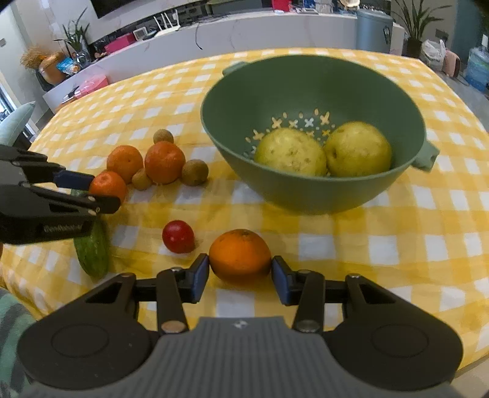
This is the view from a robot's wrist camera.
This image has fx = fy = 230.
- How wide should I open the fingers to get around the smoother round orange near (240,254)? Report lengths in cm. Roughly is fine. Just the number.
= 4
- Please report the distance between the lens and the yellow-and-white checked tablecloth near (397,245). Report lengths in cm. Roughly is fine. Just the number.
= 17
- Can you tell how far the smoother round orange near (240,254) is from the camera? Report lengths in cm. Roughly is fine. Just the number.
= 14
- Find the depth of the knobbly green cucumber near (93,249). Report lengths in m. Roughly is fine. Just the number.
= 0.19
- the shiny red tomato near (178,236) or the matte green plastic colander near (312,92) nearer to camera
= shiny red tomato
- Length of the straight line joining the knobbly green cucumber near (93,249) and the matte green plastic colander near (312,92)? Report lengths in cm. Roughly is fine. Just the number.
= 30
